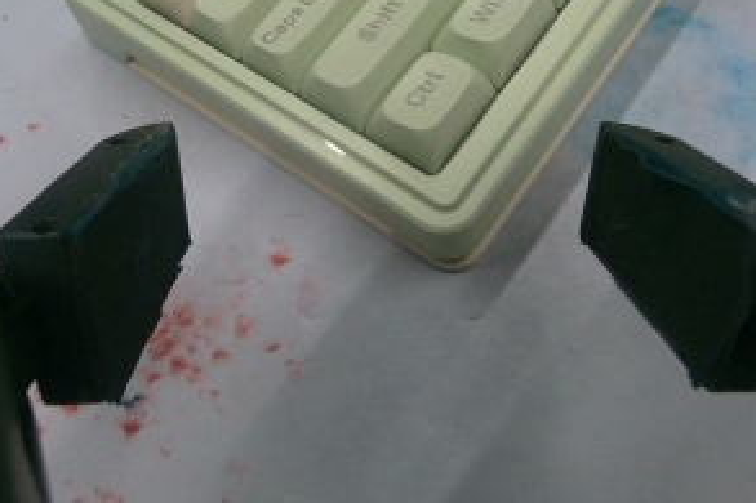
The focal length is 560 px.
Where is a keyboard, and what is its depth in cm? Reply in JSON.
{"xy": [390, 24], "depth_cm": 11.9}
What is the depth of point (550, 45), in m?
0.116
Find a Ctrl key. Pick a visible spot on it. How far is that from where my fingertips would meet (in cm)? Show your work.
Where the fingertips would meet: at (381, 170), depth ≈ 10.8 cm
Ctrl key: at (421, 122), depth ≈ 10.8 cm
Forward = object depth - fingertip depth = 10.8 - 10.8 = 0.0 cm
Right of the fingertips ≈ 0.8 cm
Down from the fingertips ≈ -0.9 cm
Straight-line distance = √(forward² + right² + down²) = √(0.0² + 0.8² + (-0.9)²) = 1.2 cm
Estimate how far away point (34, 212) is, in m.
0.074
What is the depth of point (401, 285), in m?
0.126
